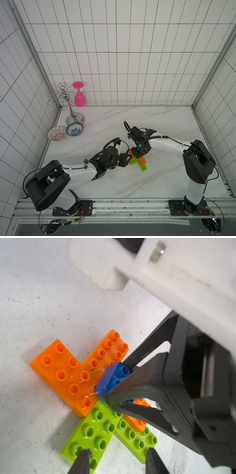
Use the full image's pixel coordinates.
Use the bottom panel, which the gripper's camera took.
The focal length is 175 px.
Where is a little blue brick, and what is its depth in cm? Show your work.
Location: (113, 378)
Edge pixels: (97, 395), (123, 364)
Span in pixels = √((123 - 97)² + (395 - 364)²) = 40 px
Physical span ≈ 3.4 cm
Depth = focal length × physical span / span in pixels = 175 × 3.4 / 40 = 14.9 cm
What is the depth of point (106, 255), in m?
0.069
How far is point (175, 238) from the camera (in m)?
0.063
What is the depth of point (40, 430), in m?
0.142
